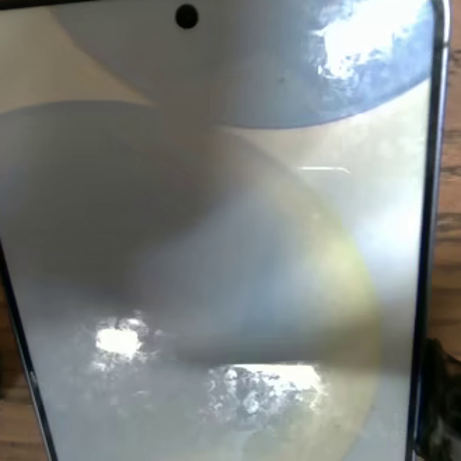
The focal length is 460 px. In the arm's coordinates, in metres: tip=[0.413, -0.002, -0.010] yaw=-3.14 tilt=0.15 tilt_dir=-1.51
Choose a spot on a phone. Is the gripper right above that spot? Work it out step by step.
Phone: at (195, 196)
Where the gripper would land: (203, 370)
Error right in the image ≈ -0.002 m
Error up in the image ≈ 0.040 m
Image right, in the arm's axes = (cos(yaw), sin(yaw)) = (cos(-3.14), sin(-3.14)) = (-1.000, -0.002)
Image up, in the arm's axes = (-sin(yaw), cos(yaw)) = (0.002, -1.000)
Move = error right × image right + error up × image up = -0.002 × (-1.000, -0.002) + 0.040 × (0.002, -1.000) = (0.002, -0.040) m
Target = tip + move = (0.413, -0.002) + (0.002, -0.040) = (0.415, -0.042) m
Distance to move = √(0.002² + (-0.040)²) = 0.040 m
Lined up (within 0.02 m)? 0.040 ≥ 0.02, so no
